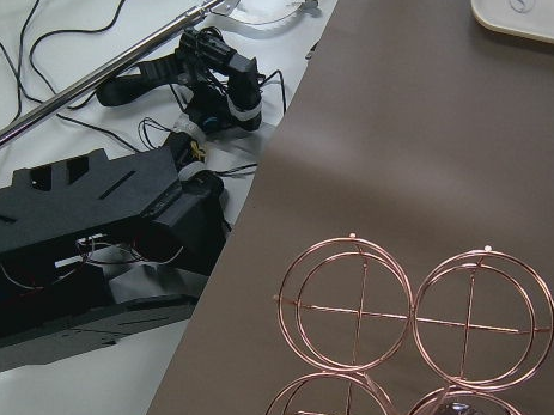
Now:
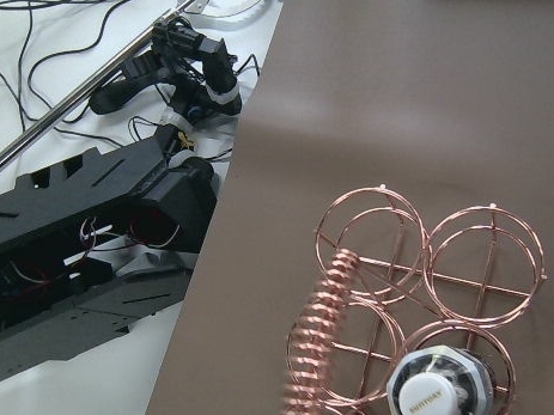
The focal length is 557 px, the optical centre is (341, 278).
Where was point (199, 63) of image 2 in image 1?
[225, 77]
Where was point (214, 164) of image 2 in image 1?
[225, 179]
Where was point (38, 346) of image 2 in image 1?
[21, 355]
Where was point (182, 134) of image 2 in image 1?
[195, 143]
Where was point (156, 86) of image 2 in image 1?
[171, 86]
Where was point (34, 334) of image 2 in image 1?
[19, 347]
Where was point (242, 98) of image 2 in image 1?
[262, 115]
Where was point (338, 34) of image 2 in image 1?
[378, 74]
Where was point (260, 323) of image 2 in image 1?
[263, 367]
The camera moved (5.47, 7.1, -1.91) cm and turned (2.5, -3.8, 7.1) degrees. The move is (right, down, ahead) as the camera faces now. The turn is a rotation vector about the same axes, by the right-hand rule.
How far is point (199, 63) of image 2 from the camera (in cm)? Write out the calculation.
In image 1: (225, 77)
Lens distortion: small
Corrected for the turn = (225, 77) rotated by (-2.5, 3.8, -7.1) degrees = (243, 119)
Parallax in y = 119 - 63 = 56 px
Pixels from centre = 119 - 278 = -159 px
Depth = (focal length * move down - pixels from centre * move ahead) / parallax = (557 * 7.1 - (-159) * (-1.91)) / 56 = (3954.7 - 303.69) / 56 = 3651.01 / 56 = 65.2 cm
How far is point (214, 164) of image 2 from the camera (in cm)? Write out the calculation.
In image 1: (225, 179)
Lens distortion: small
Corrected for the turn = (225, 179) rotated by (-2.5, 3.8, -7.1) degrees = (254, 217)
Parallax in y = 217 - 164 = 53 px
Pixels from centre = 217 - 278 = -61 px
Depth = (focal length * move down - pixels from centre * move ahead) / parallax = (557 * 7.1 - (-61) * (-1.91)) / 53 = (3954.7 - 116.51) / 53 = 3838.19 / 53 = 72.4 cm
